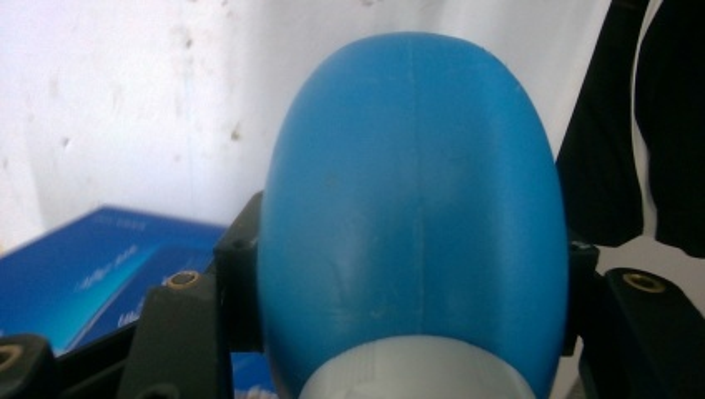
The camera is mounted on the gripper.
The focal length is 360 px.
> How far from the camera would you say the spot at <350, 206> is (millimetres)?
roughly 68 mm
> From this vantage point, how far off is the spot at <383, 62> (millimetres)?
roughly 79 mm
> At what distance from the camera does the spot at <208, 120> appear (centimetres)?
roughly 29.3 cm
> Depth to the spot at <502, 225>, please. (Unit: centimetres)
roughly 6.6 cm
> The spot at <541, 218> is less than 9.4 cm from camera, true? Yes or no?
yes
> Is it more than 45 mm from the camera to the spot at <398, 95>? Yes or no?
yes
